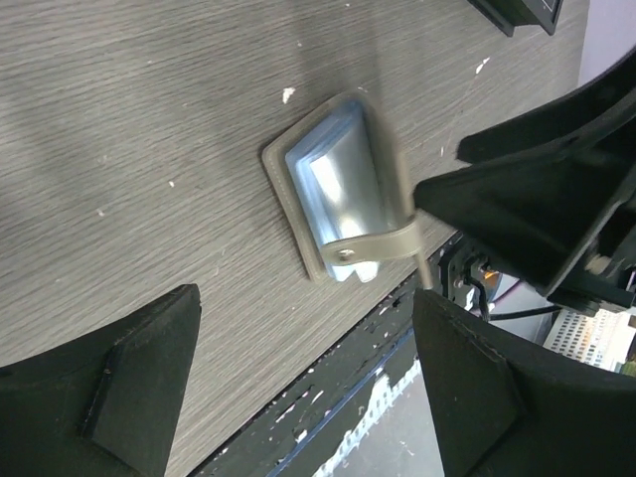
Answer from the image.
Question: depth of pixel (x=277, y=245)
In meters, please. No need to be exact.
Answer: 0.26 m.

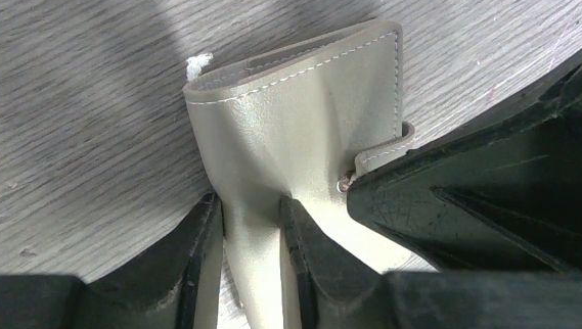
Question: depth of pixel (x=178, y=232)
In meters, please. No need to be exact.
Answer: 0.11 m.

